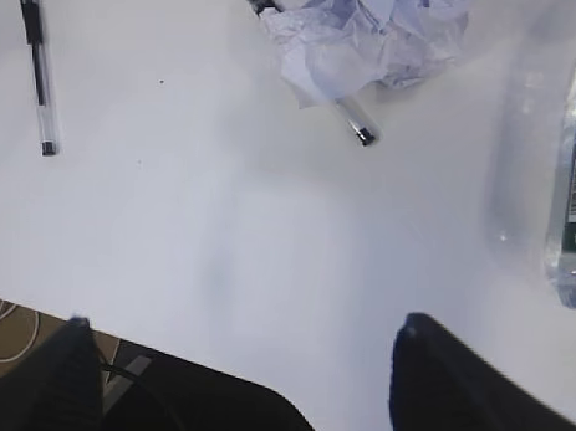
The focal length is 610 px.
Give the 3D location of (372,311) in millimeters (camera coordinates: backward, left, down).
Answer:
(-364, -49, 56)

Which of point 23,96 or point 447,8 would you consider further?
point 23,96

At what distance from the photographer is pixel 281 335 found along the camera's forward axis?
37.7 cm

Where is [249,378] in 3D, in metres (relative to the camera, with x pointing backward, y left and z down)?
(-0.380, 0.024, 0.101)

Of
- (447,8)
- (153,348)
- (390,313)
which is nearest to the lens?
(447,8)

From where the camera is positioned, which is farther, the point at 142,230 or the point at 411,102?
the point at 142,230

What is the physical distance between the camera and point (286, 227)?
0.38 m

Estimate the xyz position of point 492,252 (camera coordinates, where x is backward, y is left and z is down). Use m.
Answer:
(-0.350, -0.113, 0.021)

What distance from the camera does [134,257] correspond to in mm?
406

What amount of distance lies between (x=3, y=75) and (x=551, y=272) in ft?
1.28

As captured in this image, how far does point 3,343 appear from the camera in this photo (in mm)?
1320

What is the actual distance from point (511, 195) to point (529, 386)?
10.4 cm

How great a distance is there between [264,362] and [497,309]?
0.455 ft

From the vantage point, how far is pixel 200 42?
1.324 ft

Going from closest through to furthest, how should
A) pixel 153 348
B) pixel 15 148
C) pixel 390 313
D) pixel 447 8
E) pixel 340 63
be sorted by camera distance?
pixel 447 8, pixel 340 63, pixel 390 313, pixel 153 348, pixel 15 148

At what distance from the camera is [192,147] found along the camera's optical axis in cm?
40.1

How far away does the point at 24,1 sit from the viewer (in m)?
0.43

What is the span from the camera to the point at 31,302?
0.42m

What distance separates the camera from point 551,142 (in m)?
0.35

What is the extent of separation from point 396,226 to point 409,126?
0.197 feet

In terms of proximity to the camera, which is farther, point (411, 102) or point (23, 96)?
point (23, 96)

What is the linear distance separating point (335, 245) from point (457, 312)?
78 millimetres

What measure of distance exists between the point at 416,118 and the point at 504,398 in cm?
29.2
